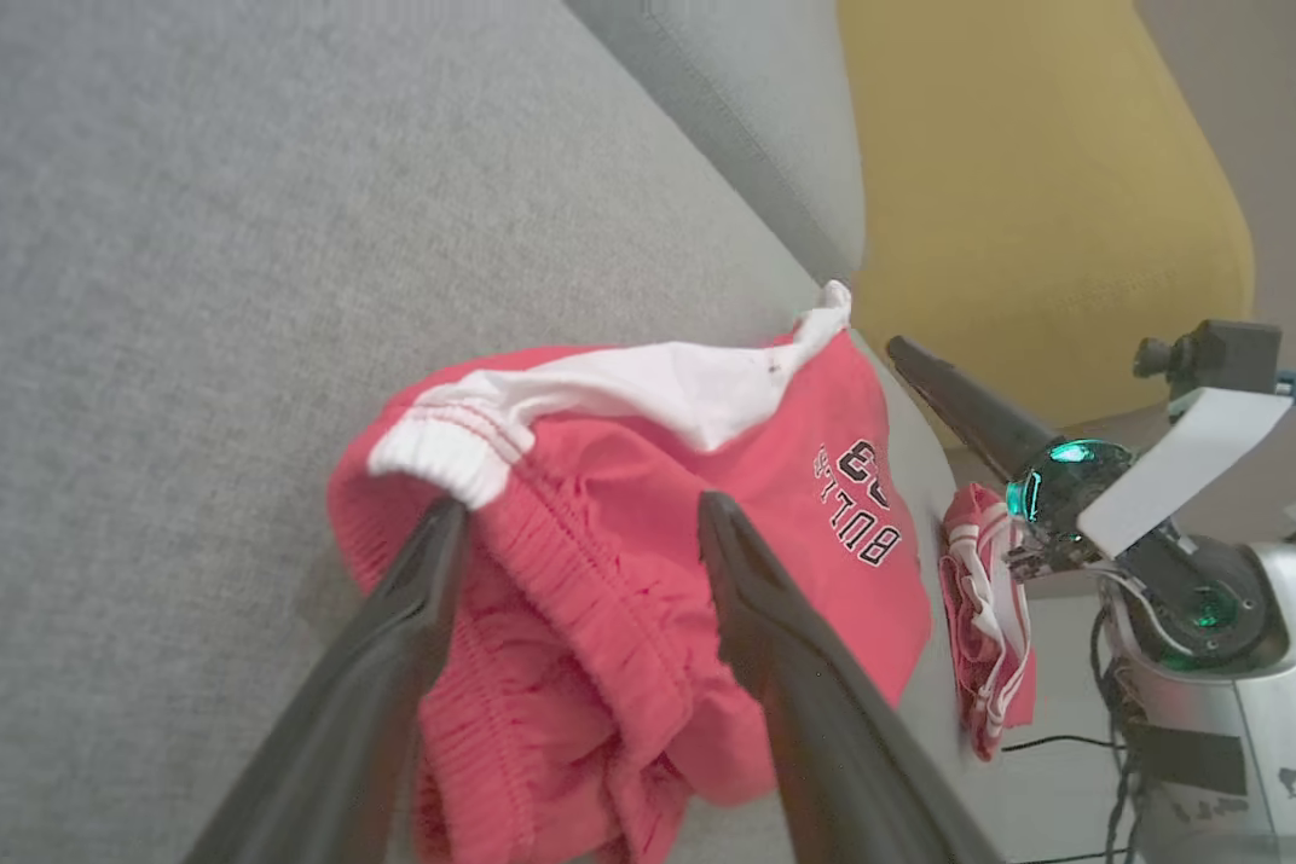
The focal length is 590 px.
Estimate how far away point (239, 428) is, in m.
0.116
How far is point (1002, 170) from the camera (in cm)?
67.0
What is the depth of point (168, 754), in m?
0.099
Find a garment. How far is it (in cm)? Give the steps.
Pixel: (985, 596)
Opposite edges: (973, 483), (1000, 739)
Size in the image = sqrt((1000 - 973)**2 + (739 - 483)**2) = 257 px
True size ~ 18.3 cm
Distance from the camera = focal length * true size / size in the image = 590 * 18.3 / 257 = 42.0 cm
